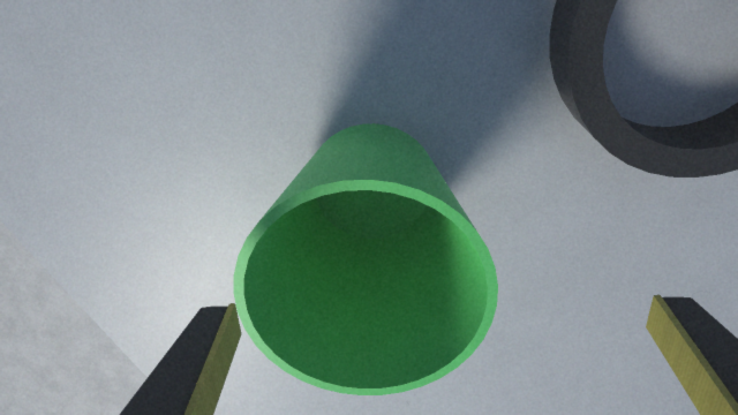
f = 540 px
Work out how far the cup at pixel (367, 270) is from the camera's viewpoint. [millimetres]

approximately 218 millimetres

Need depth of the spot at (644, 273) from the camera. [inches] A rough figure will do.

approximately 10 inches

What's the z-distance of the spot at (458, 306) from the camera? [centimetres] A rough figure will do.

approximately 18 centimetres

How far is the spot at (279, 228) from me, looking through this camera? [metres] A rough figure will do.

approximately 0.18 metres

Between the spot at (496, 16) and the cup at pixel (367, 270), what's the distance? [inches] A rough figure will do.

approximately 4 inches

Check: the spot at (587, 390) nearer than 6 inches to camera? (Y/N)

N

